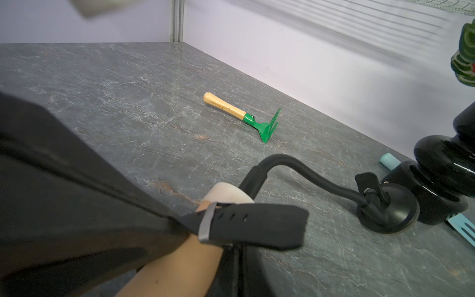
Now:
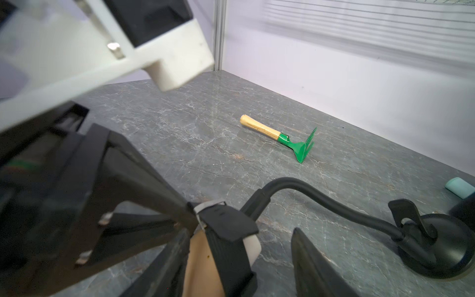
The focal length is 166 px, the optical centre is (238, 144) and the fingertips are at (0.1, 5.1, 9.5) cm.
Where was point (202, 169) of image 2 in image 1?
[159, 151]
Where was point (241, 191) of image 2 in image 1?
[205, 173]
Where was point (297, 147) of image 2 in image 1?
[262, 127]
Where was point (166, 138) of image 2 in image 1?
[112, 115]
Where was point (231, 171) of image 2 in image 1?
[194, 152]
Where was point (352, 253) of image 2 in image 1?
[308, 223]
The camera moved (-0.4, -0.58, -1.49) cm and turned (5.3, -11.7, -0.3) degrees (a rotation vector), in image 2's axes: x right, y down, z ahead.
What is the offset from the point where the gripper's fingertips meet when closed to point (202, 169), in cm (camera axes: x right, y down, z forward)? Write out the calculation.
Same point in image 1: (159, 151)
Lens distortion: small
With the camera's turn undone = (159, 151) rotated by (-5.3, 11.7, 0.3) degrees = (197, 165)
Parallax in x = 197 - 202 = -5 px, too small to triangulate
Estimated depth ~ 25.9 cm
Right of the camera ~ -5.6 cm
Down from the camera ~ 3.6 cm
From the fingertips = (right, down, depth) - fingertips = (-5.6, 3.6, 25.9) - (0.1, 5.1, 9.5) = (-5.7, -1.5, 16.4) cm
Between the fingers? no
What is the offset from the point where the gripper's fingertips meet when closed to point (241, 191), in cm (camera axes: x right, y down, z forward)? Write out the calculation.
Same point in image 1: (205, 173)
Lens distortion: small
With the camera's turn undone = (205, 173) rotated by (-5.3, 11.7, 0.3) degrees = (239, 188)
Parallax in y = 188 - 191 = -3 px, too small to triangulate
Estimated depth ~ 23.7 cm
Right of the camera ~ 0.4 cm
Down from the camera ~ 6.2 cm
From the fingertips = (right, down, depth) - fingertips = (0.4, 6.2, 23.7) - (0.1, 5.1, 9.5) = (0.3, 1.1, 14.2) cm
Between the fingers? no
